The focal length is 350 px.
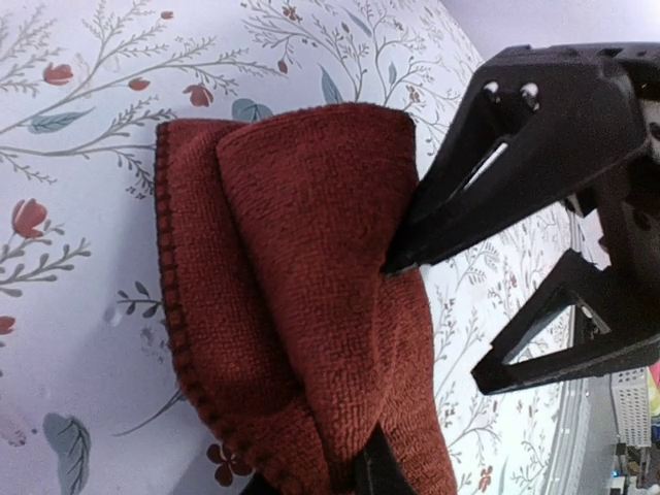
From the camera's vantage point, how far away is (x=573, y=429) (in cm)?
29.4

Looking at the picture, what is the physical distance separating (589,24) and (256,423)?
1.935ft

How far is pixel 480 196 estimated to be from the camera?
0.252 feet

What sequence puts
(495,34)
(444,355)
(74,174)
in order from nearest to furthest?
(74,174) < (444,355) < (495,34)

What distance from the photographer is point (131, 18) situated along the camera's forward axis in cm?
11.0

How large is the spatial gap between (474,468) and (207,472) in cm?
15.8

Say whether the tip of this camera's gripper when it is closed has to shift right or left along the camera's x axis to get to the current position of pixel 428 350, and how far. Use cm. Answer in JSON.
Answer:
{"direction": "right", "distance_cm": 3.1}

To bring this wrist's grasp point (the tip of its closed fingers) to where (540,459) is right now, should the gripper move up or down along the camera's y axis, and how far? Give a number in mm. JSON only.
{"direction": "down", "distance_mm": 136}

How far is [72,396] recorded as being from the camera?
71 mm

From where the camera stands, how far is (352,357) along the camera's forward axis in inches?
2.86

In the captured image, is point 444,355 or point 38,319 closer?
point 38,319

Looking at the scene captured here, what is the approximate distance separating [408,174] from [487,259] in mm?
164

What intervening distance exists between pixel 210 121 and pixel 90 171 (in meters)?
0.045

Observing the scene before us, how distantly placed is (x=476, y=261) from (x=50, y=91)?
0.801 feet

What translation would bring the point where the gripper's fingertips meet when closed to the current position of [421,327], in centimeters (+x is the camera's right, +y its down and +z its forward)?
(2.8, -2.6, 0.9)

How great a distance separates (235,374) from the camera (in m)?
0.076

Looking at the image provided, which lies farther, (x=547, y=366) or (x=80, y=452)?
(x=547, y=366)

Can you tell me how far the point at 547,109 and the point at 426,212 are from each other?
0.045m

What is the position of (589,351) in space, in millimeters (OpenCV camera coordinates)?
(97, 40, 101)

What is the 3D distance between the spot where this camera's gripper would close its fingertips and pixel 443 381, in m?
0.096

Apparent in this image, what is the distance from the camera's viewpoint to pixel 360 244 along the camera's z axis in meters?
0.078

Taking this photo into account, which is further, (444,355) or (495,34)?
(495,34)

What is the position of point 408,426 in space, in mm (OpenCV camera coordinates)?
(23, 52, 88)

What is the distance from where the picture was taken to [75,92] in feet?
0.297

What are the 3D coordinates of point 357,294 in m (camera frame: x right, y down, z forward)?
(0.006, 0.011, 0.074)

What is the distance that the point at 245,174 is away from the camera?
0.089 meters

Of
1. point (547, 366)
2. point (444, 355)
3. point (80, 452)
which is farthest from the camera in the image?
point (444, 355)
